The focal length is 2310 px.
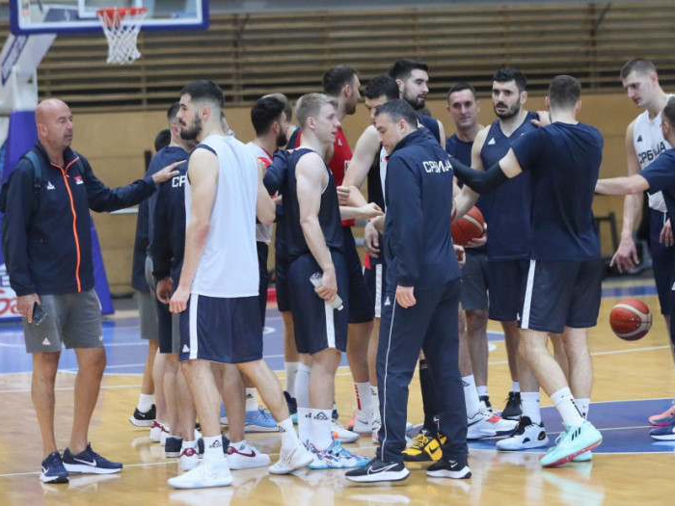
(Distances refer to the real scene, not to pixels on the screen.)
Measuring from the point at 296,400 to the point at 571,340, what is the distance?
229cm

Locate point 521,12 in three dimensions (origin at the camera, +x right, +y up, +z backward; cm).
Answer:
(303, 398, -3803)

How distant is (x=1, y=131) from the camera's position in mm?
28883

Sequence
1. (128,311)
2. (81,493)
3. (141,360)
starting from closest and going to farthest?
(81,493)
(141,360)
(128,311)

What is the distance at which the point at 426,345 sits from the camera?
1222 cm

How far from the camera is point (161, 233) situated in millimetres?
13232

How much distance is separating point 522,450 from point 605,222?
24959 millimetres

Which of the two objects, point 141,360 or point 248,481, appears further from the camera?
point 141,360

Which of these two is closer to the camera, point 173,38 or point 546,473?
point 546,473

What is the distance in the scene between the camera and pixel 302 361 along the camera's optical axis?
544 inches

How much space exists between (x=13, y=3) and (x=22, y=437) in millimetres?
9463

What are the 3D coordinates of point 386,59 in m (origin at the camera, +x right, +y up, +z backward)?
(0.78, 3.10, -36.93)

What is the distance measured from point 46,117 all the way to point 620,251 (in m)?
4.13

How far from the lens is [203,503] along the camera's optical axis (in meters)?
11.3

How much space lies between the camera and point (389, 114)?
474 inches

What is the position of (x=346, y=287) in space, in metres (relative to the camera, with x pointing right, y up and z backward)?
(0.05, -0.20, -13.13)

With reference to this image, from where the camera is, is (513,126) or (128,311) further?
(128,311)

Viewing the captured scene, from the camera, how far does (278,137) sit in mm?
14045

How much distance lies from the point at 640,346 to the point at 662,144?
6.94 metres

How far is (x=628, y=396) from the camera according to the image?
16506mm

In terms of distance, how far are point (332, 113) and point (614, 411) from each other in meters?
3.66

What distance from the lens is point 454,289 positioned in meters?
12.1

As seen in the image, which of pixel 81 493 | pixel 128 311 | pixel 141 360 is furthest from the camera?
pixel 128 311
